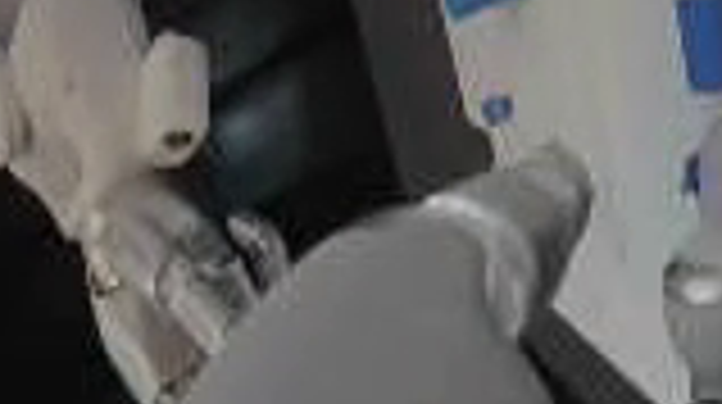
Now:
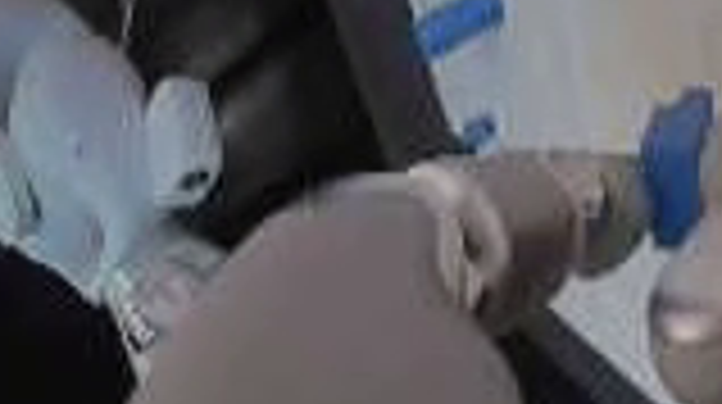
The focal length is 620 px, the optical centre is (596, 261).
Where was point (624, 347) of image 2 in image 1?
[628, 337]
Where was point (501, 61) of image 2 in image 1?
[525, 30]
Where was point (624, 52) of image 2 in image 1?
[651, 11]
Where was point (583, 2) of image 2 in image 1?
out of view
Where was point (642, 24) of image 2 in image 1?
out of view
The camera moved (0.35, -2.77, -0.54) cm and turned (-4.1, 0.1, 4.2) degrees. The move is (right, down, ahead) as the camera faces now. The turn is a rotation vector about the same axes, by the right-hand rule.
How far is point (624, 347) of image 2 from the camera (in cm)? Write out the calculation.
In image 1: (628, 337)
Lens distortion: too large to triangulate
Depth by eye ~ 33.5 cm
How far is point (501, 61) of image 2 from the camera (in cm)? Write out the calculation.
In image 1: (525, 30)
Lens distortion: too large to triangulate
Depth by eye ~ 27.8 cm
